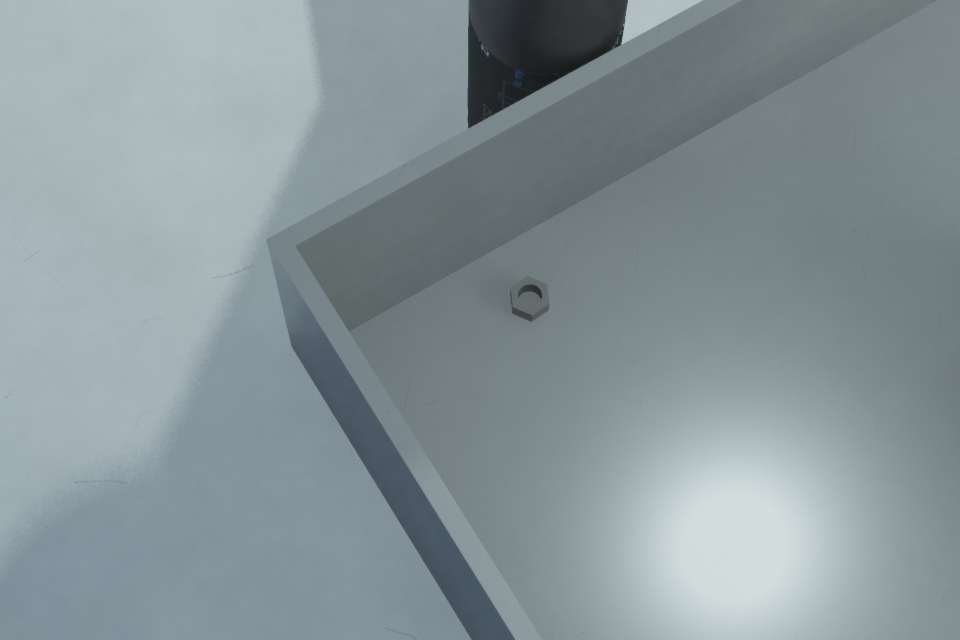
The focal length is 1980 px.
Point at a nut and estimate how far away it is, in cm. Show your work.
Position in the image: (532, 287)
Opposite edges: (529, 277), (529, 320)
Size in the image = 320 - 277 = 43 px
Physical size ≈ 1.9 cm
Depth = focal length × physical size / size in the image = 1980 × 1.9 / 43 = 87.5 cm
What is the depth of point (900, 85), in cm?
90.8
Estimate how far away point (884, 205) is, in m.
0.887
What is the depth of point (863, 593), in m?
0.825
